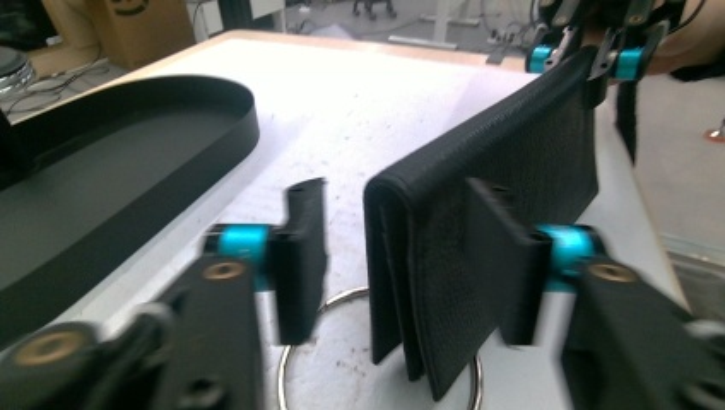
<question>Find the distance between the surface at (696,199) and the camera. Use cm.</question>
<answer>The surface at (696,199) sits about 128.0cm away.</answer>
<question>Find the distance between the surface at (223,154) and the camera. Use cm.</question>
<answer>The surface at (223,154) sits about 26.9cm away.</answer>
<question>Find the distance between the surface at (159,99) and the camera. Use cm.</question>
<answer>The surface at (159,99) sits about 35.7cm away.</answer>
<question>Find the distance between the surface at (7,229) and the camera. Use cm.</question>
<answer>The surface at (7,229) sits about 23.1cm away.</answer>
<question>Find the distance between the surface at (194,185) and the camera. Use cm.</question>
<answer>The surface at (194,185) sits about 24.7cm away.</answer>
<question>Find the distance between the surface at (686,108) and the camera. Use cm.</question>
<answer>The surface at (686,108) sits about 182.6cm away.</answer>
